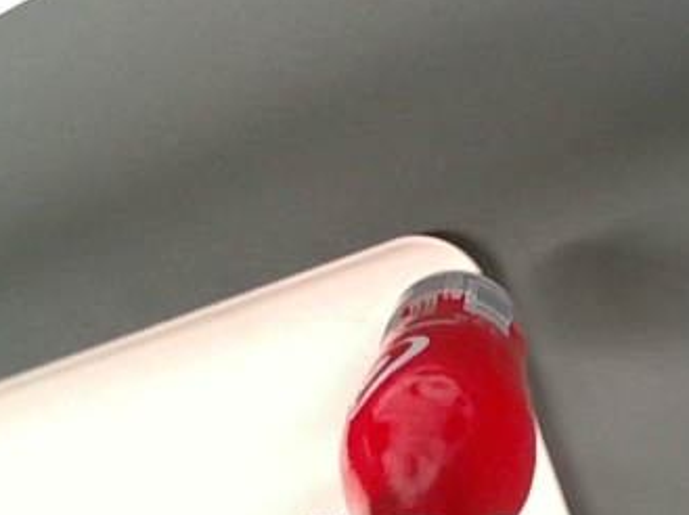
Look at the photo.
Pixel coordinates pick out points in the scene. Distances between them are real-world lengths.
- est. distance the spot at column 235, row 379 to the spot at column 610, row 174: 8.4 inches
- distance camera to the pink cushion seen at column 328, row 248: No pink cushion visible
